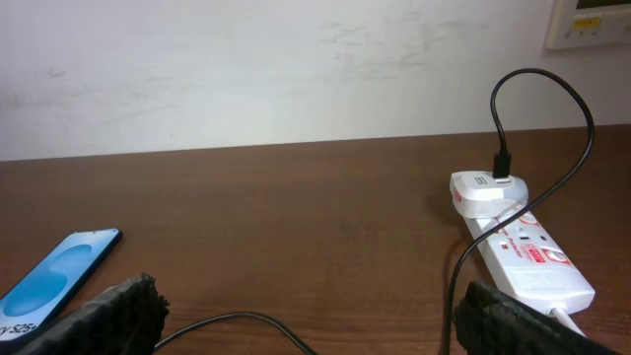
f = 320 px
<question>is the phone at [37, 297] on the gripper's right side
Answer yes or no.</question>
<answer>No</answer>
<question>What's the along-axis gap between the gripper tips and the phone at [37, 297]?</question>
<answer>17.2 centimeters</answer>
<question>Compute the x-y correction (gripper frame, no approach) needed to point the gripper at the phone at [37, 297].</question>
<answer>28.5 centimeters to the left and 17.8 centimeters down</answer>
